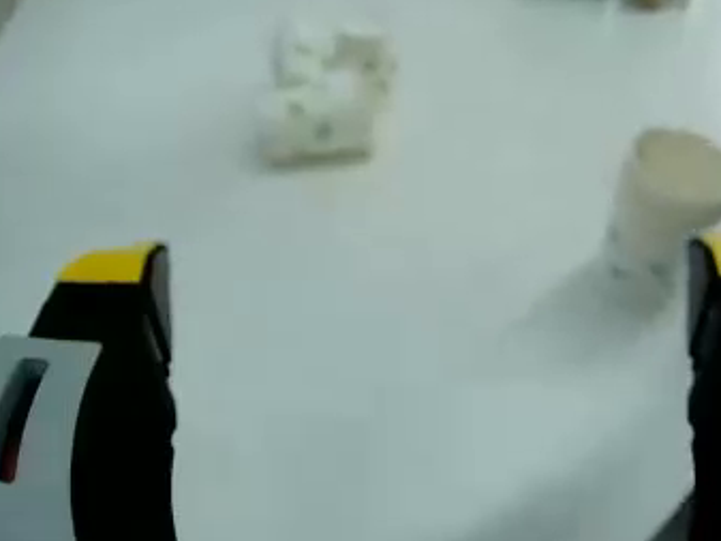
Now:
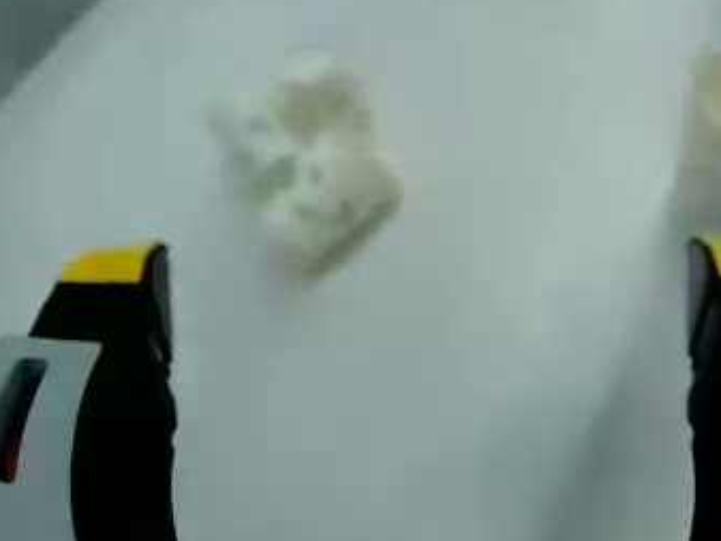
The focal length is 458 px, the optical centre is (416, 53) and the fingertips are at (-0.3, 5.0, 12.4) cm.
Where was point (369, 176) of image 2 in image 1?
[357, 118]
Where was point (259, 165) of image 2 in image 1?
[287, 72]
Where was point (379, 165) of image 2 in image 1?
[370, 113]
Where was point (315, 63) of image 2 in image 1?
[370, 29]
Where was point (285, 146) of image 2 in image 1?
[312, 68]
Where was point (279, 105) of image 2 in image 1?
[326, 48]
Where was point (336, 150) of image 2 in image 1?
[348, 87]
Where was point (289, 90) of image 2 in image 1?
[339, 39]
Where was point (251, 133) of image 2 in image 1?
[294, 52]
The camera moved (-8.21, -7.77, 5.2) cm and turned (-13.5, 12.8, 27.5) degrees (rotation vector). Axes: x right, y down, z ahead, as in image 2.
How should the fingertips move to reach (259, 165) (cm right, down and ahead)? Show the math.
Match in image 1: (287, 72)
Lens distortion: small
With the camera's turn undone = (287, 72) rotated by (13.5, -12.8, -27.5) degrees = (170, 53)
Shift in y = 53 − 165 = -112 px
Pixels from centre = 53 − 53 = 0 px
Depth = (focal length × move down − pixels from centre × move ahead) ÷ shift = (458 × (-7.77) − 0 × 5.2) ÷ (-112) = (-3558.66 − 0) ÷ (-112) = -3558.66 ÷ (-112) = 31.8 cm
Right of the camera ≈ -11.7 cm
Down from the camera ≈ 8.3 cm
From the fingertips = (right, down, depth) − fingertips = (-11.7, 8.3, 31.8) − (-0.3, 5.0, 12.4) = (-11.4, 3.3, 19.4) cm
Would closing now pinch that exact spot? no
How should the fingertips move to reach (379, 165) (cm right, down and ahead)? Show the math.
Match in image 1: (370, 113)
Lens distortion: small
With the camera's turn undone = (370, 113) rotated by (13.5, -12.8, -27.5) degrees = (276, 48)
Shift in y = 48 − 165 = -117 px
Pixels from centre = 48 − 53 = -5 px
Depth = (focal length × move down − pixels from centre × move ahead) ÷ shift = (458 × (-7.77) − (-5) × 5.2) ÷ (-117) = (-3558.66 − (-26)) ÷ (-117) = -3532.66 ÷ (-117) = 30.2 cm
Right of the camera ≈ -2.5 cm
Down from the camera ≈ 7.6 cm
From the fingertips = (right, down, depth) − fingertips = (-2.5, 7.6, 30.2) − (-0.3, 5.0, 12.4) = (-2.2, 2.6, 17.8) cm
Would closing now pinch that exact spot? no
